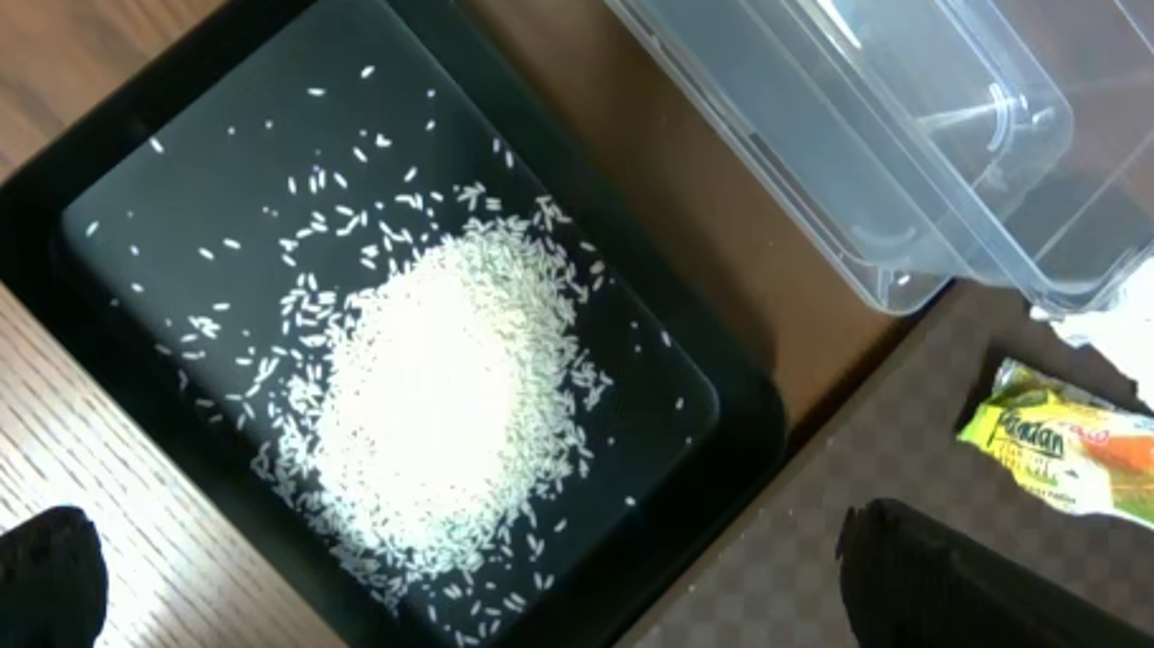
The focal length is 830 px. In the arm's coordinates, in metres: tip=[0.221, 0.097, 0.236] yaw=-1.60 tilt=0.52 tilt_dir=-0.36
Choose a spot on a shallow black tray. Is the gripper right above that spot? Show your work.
Shallow black tray: at (345, 11)
Where the gripper would land: (354, 358)
Offset right in the image ≈ -0.005 m
Offset up in the image ≈ 0.142 m
Image right, in the arm's axes = (cos(yaw), sin(yaw)) = (cos(-1.60), sin(-1.60)) = (-0.029, -1.000)
Image up, in the arm's axes = (-sin(yaw), cos(yaw)) = (1.000, -0.029)
Move = offset right · image right + offset up · image up = -0.005 · (-0.029, -1.000) + 0.142 · (1.000, -0.029) = (0.142, 0.001) m
Target = tip + move = (0.221, 0.097) + (0.142, 0.001) = (0.363, 0.098) m
Length of the move = √(0.142² + 0.001²) = 0.142 m
Lined up (within 0.02 m)? 0.142 ≥ 0.02, so no
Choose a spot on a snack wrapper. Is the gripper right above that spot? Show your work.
Snack wrapper: at (1109, 461)
Where the gripper would land: (354, 358)
Offset right in the image ≈ 0.349 m
Offset up in the image ≈ -0.050 m
Image right, in the arm's axes = (cos(yaw), sin(yaw)) = (cos(-1.60), sin(-1.60)) = (-0.029, -1.000)
Image up, in the arm's axes = (-sin(yaw), cos(yaw)) = (1.000, -0.029)
Move = offset right · image right + offset up · image up = 0.349 · (-0.029, -1.000) + (-0.050) · (1.000, -0.029) = (-0.060, -0.348) m
Target = tip + move = (0.221, 0.097) + (-0.060, -0.348) = (0.161, -0.251) m
Length of the move = √((-0.060)² + (-0.348)²) = 0.353 m
Lined up (within 0.02 m)? 0.353 ≥ 0.02, so no
